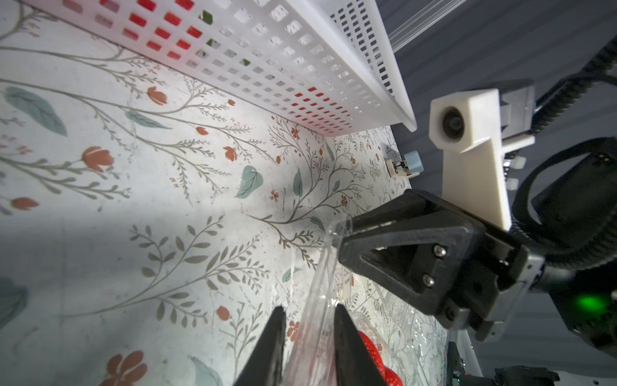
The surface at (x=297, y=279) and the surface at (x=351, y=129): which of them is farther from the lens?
The farther one is the surface at (x=351, y=129).
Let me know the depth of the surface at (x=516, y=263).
Approximately 11.3 cm.
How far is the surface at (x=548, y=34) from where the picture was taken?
Approximately 48.8 cm.
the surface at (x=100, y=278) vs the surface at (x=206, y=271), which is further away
The surface at (x=206, y=271), I'd say.
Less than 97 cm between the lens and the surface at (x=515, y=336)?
Yes.
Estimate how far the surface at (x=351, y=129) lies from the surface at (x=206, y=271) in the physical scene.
Straight line: 21.0 cm.
